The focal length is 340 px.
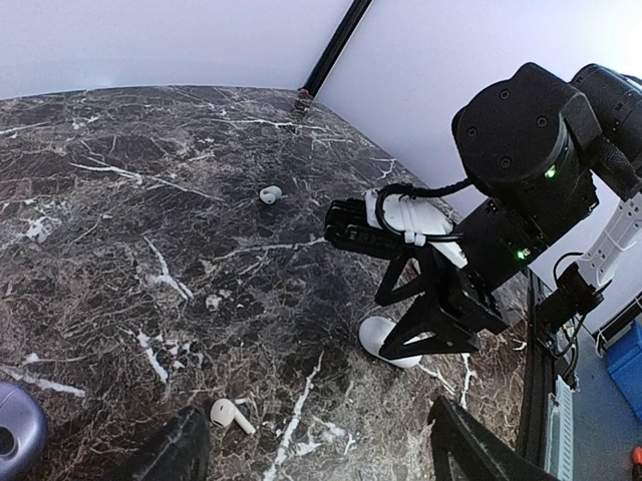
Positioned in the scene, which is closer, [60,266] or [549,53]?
[60,266]

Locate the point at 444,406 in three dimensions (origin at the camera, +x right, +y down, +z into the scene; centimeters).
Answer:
(3.7, 4.7, 8.5)

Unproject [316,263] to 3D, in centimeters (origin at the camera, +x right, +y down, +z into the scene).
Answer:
(0.4, 2.2, 35.6)

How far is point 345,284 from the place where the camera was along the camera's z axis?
0.355m

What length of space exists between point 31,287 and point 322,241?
293mm

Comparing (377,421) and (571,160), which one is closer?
(571,160)

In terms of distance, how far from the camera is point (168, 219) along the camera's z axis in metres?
0.296

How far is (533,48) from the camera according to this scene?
568 mm

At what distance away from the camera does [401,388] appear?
286 millimetres

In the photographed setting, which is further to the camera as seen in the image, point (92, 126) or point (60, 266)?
point (92, 126)

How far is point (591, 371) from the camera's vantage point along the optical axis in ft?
1.678

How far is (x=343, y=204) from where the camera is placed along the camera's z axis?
0.219 meters

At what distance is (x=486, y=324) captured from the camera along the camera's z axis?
0.210 m

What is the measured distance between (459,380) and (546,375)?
227 mm

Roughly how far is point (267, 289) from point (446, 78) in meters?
0.685

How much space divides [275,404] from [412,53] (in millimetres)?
804

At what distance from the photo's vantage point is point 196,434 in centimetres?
8.1
